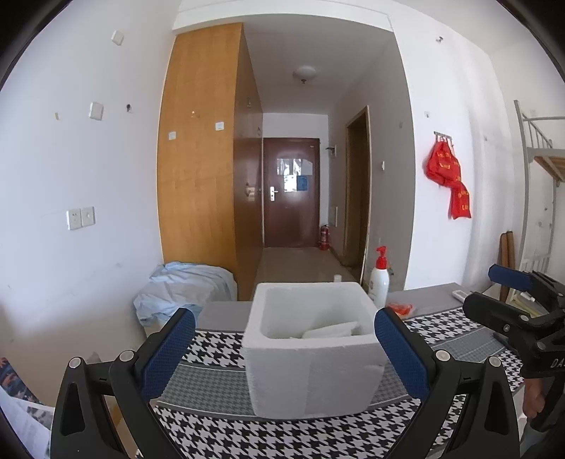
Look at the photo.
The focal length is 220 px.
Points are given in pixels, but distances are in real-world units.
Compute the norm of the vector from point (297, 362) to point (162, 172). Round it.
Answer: 5 ft
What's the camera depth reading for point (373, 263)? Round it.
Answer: 7 ft
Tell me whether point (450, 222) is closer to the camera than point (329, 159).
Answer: Yep
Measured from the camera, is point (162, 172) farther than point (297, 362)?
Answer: Yep
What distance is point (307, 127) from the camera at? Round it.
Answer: 12 ft
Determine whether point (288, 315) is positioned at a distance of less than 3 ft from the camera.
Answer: Yep
